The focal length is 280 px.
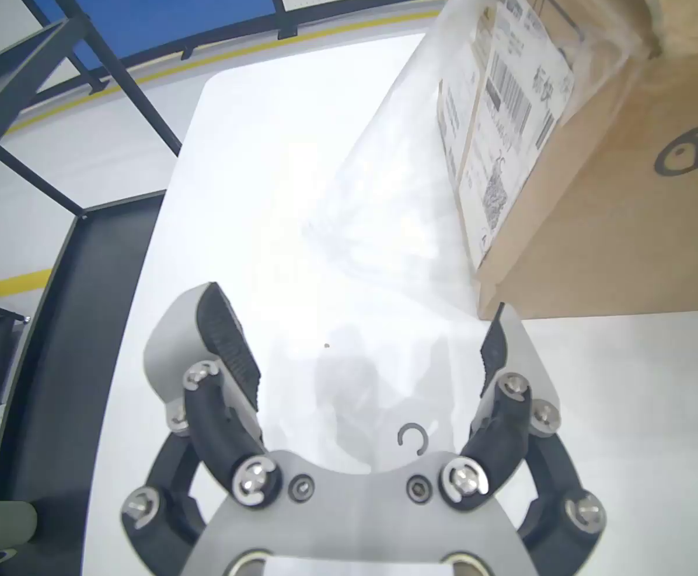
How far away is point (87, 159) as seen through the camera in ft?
4.934

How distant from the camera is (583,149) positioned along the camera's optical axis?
74 millimetres

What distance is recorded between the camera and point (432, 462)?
5.9 centimetres

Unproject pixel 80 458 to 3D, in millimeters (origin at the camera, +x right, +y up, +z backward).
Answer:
(-437, -277, -431)

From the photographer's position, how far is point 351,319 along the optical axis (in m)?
0.205

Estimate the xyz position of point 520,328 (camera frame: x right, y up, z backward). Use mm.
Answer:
(66, -16, -103)

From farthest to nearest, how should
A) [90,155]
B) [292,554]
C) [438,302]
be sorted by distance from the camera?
[90,155] > [438,302] > [292,554]

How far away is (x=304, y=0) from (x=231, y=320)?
98.06 inches

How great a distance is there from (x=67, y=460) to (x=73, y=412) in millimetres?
78

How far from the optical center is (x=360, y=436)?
0.170 meters

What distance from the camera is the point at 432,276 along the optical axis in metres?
0.208

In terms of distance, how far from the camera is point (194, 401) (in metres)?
0.072

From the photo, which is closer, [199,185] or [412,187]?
[412,187]

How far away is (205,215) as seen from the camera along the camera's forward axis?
280 mm

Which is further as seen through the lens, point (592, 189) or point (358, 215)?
point (358, 215)

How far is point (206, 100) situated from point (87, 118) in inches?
85.90

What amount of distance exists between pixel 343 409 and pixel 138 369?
6.55 inches
